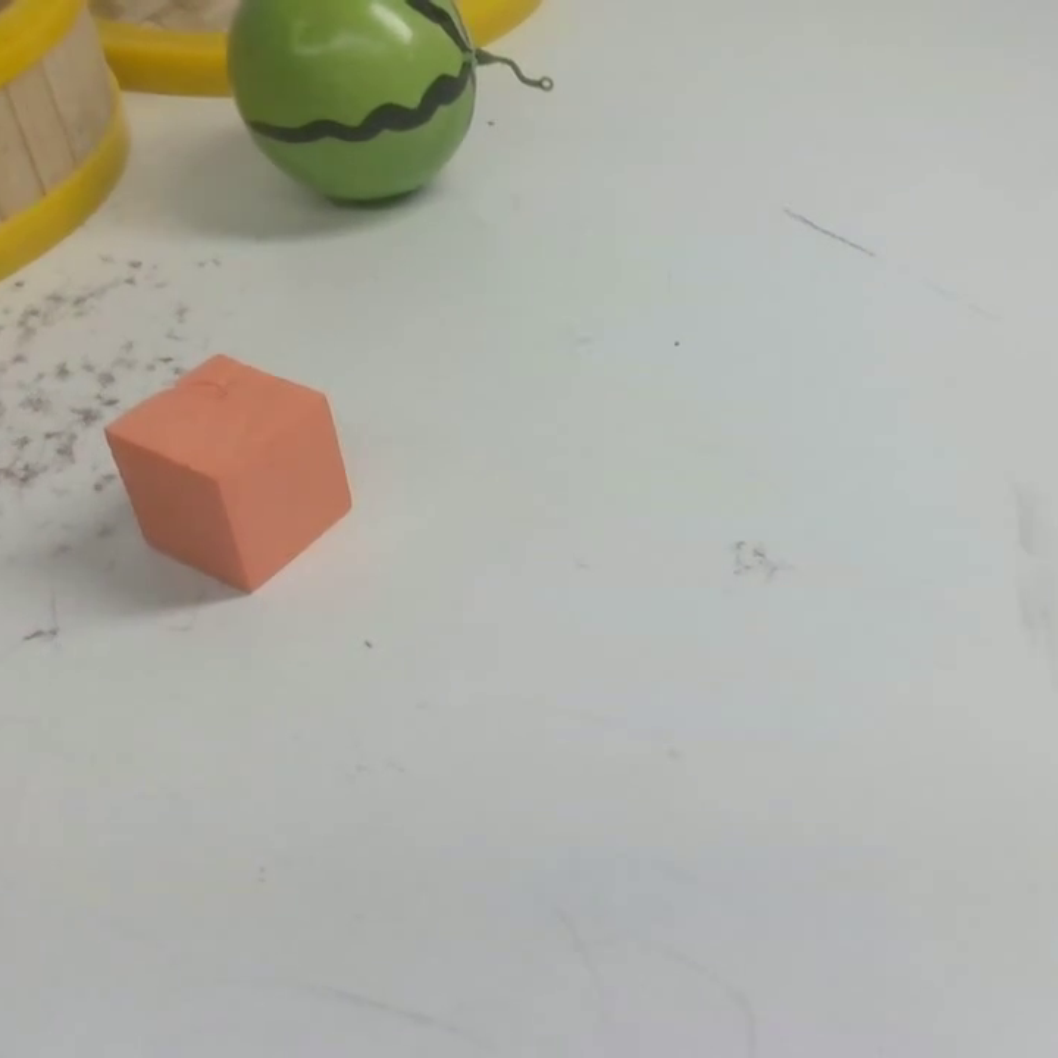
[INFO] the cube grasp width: 0.054 m.
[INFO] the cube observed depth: 0.291 m.
